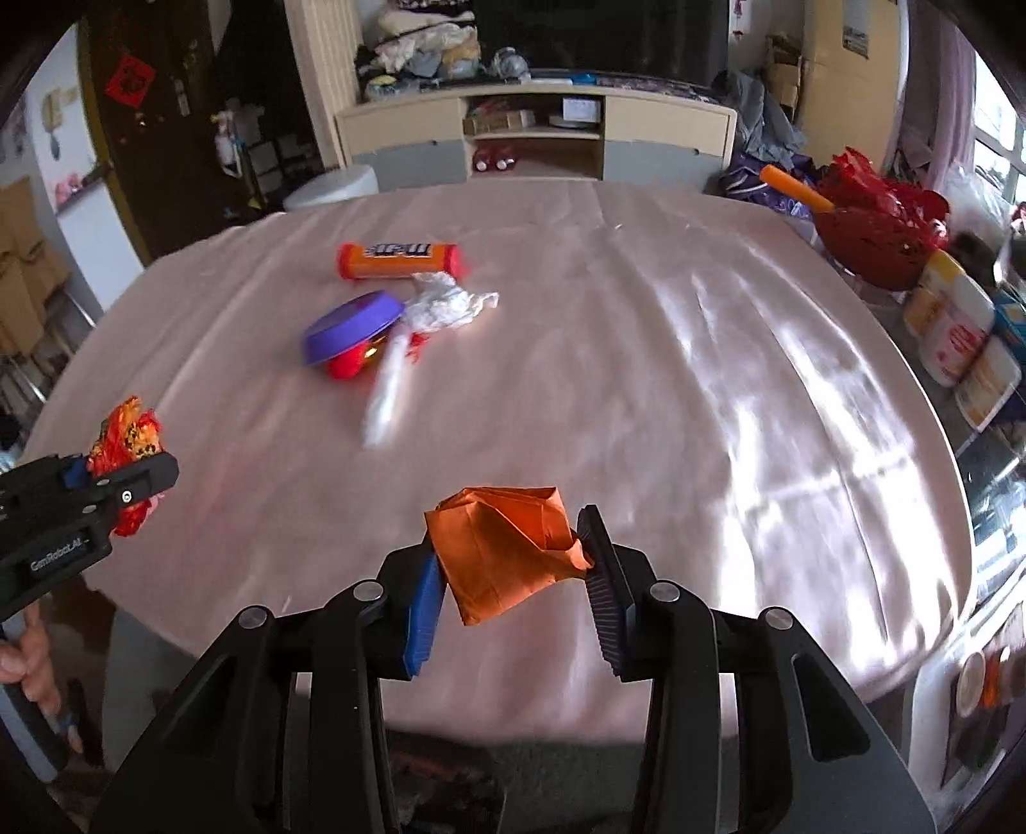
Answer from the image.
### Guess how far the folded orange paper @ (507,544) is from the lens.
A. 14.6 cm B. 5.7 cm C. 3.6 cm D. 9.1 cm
D.

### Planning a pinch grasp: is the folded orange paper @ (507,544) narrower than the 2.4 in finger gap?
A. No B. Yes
B.

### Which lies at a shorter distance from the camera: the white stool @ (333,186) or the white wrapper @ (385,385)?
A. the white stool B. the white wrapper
B.

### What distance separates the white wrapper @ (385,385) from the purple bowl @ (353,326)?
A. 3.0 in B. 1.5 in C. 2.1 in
B.

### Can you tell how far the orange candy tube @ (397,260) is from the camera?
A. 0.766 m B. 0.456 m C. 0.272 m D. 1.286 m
C.

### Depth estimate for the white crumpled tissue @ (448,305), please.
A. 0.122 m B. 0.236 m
B.

